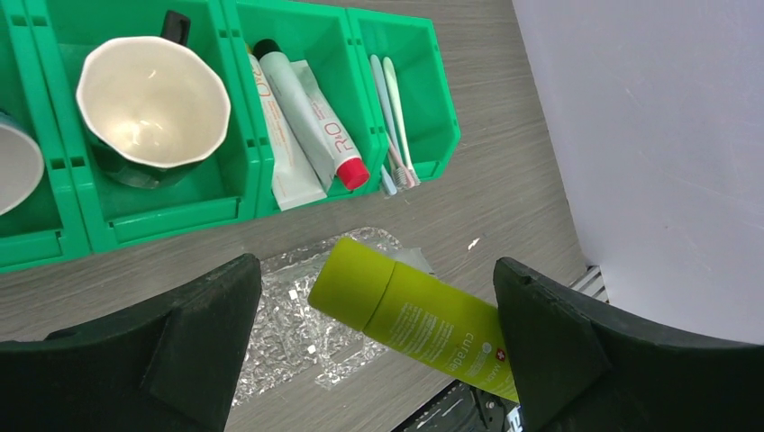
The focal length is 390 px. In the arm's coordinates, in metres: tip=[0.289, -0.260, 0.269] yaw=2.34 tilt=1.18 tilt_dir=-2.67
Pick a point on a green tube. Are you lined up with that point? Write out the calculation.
Green tube: pixel (391, 301)
Spot straight below the gripper: (375, 265)
Gap right in the picture ≈ -0.010 m, ignoring height (the point only appears right of the landing spot because of the viewpoint)
Gap up in the picture ≈ -0.014 m
Picture right, in the arm's axes = (cos(yaw), sin(yaw)) = (cos(2.34), sin(2.34)) = (-0.696, 0.718)
Picture up, in the arm's axes = (-sin(yaw), cos(yaw)) = (-0.718, -0.696)
Move = gap right · picture right + gap up · picture up = -0.010 · (-0.696, 0.718) + (-0.014) · (-0.718, -0.696) = (0.017, 0.003) m
New position = tip + move = (0.289, -0.260) + (0.017, 0.003) = (0.306, -0.257) m
Distance to move = √(0.017² + 0.003²) = 0.017 m
Lined up (within 0.02 m)? 0.017 < 0.02, so yes
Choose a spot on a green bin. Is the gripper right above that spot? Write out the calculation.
Green bin: pixel (168, 213)
Spot straight below the gripper: (375, 265)
Gap right in the picture ≈ -0.050 m
Gap up in the picture ≈ 0.052 m
Picture right, in the arm's axes = (cos(yaw), sin(yaw)) = (cos(2.34), sin(2.34)) = (-0.696, 0.718)
Picture up, in the arm's axes = (-sin(yaw), cos(yaw)) = (-0.718, -0.696)
Move = gap right · picture right + gap up · picture up = -0.050 · (-0.696, 0.718) + 0.052 · (-0.718, -0.696) = (-0.003, -0.072) m
New position = tip + move = (0.289, -0.260) + (-0.003, -0.072) = (0.286, -0.332) m
Distance to move = √((-0.003)² + (-0.072)²) = 0.072 m
Lined up (within 0.02 m)? 0.072 ≥ 0.02, so no
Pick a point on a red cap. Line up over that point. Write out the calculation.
Red cap: pixel (351, 171)
Spot straight below the gripper: (375, 265)
Gap right in the picture ≈ 0.094 m, ignoring height (the point only appears left of the landing spot because of the viewpoint)
Gap up in the picture ≈ 0.107 m
Picture right, in the arm's axes = (cos(yaw), sin(yaw)) = (cos(2.34), sin(2.34)) = (-0.696, 0.718)
Picture up, in the arm's axes = (-sin(yaw), cos(yaw)) = (-0.718, -0.696)
Move = gap right · picture right + gap up · picture up = 0.094 · (-0.696, 0.718) + 0.107 · (-0.718, -0.696) = (-0.142, -0.007) m
New position = tip + move = (0.289, -0.260) + (-0.142, -0.007) = (0.147, -0.267) m
Distance to move = √((-0.142)² + (-0.007)²) = 0.142 m
Lined up before the move (within 0.02 m)? 0.142 ≥ 0.02, so no
